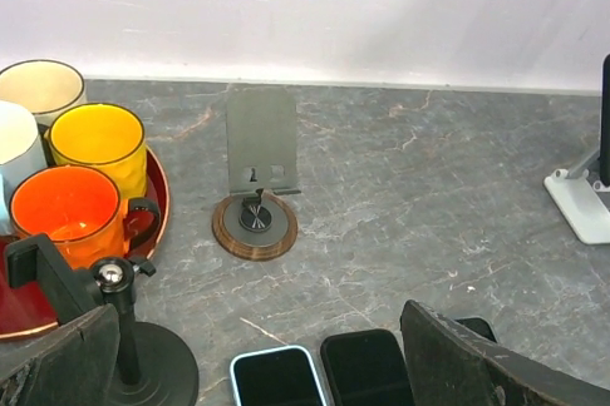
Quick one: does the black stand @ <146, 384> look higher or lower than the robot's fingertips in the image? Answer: Lower
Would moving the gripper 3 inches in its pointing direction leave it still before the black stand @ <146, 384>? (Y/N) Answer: Y
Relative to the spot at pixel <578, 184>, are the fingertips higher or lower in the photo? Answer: Lower
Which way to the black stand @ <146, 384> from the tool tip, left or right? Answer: Left
